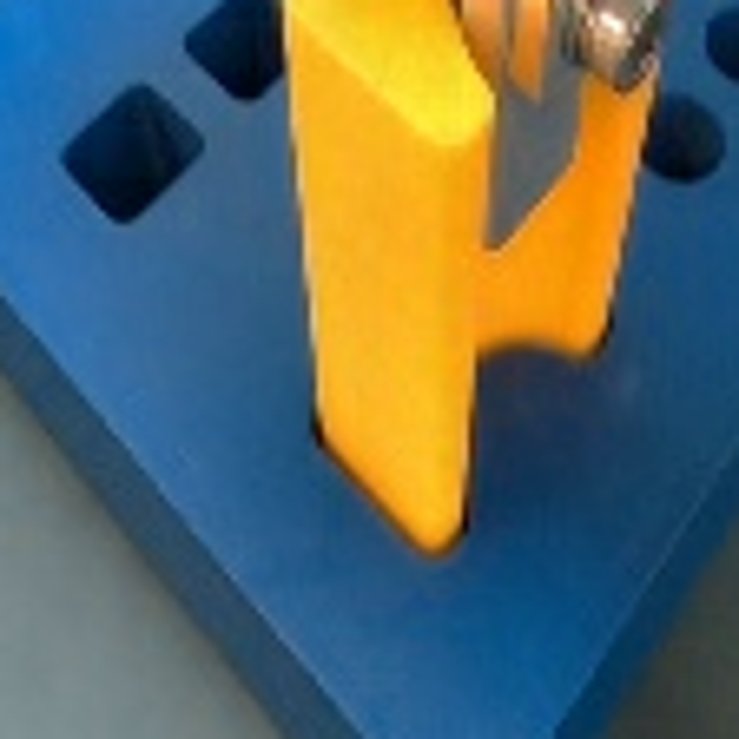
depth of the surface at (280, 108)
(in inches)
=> about 8.3 in
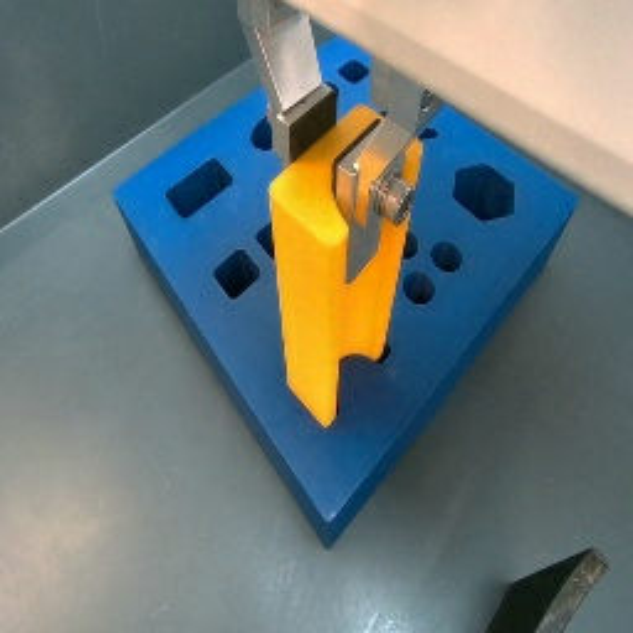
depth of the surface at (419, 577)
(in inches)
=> about 8.2 in
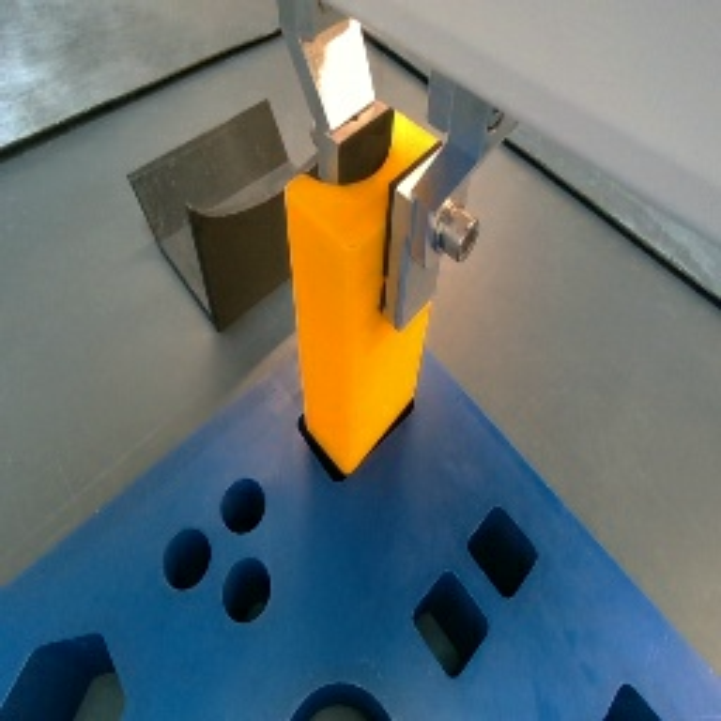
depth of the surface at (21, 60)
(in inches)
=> about 16.6 in
